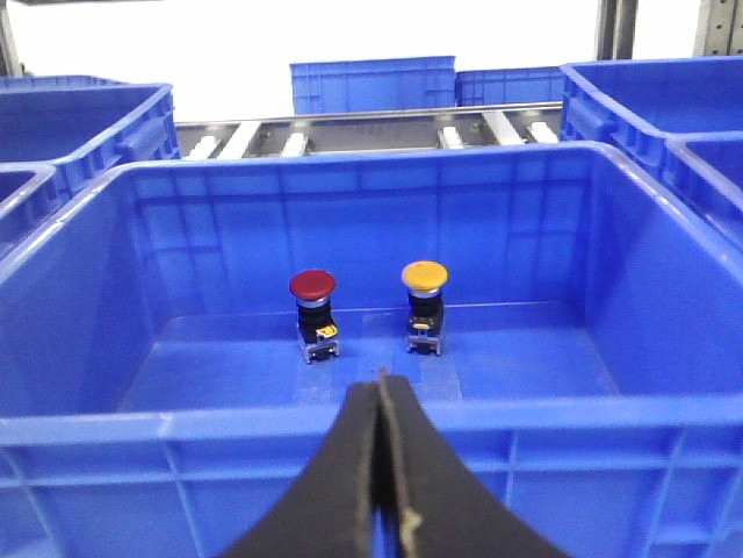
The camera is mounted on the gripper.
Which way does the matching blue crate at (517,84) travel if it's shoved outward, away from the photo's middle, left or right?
right
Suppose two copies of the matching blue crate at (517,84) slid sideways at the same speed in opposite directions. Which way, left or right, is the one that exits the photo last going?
left
